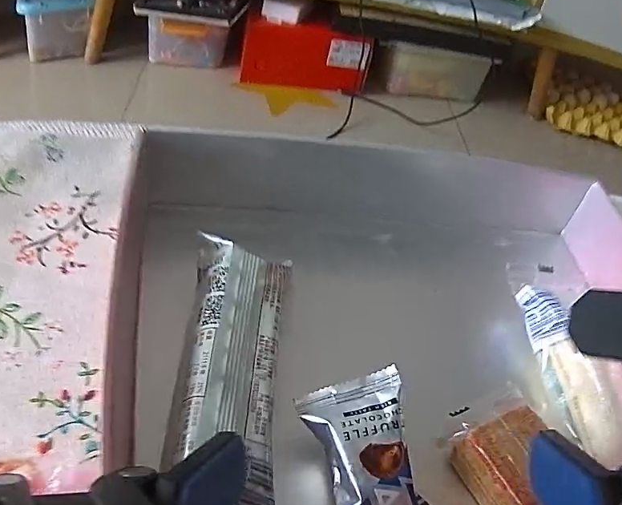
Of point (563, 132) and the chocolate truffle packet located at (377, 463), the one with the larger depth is point (563, 132).
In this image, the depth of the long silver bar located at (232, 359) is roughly 19.8 cm.
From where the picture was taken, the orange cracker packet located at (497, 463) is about 19.5 cm away.
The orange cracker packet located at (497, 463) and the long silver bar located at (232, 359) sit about 10.0 cm from each other.
